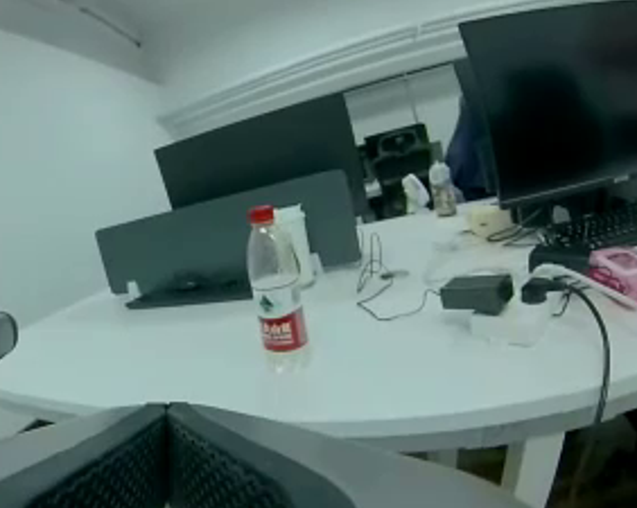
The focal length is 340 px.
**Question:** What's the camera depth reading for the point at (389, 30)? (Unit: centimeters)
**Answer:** About 292.1 centimeters.

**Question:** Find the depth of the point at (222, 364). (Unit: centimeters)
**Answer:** About 52.4 centimeters.

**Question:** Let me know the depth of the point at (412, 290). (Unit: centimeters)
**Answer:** About 71.6 centimeters.

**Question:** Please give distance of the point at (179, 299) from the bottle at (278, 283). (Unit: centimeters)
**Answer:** About 53.9 centimeters.

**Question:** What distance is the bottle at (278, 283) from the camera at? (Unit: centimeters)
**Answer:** About 44.4 centimeters.

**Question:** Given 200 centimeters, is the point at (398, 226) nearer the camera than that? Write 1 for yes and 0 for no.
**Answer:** 1

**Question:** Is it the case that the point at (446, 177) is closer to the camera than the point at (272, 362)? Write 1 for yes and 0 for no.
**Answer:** 0

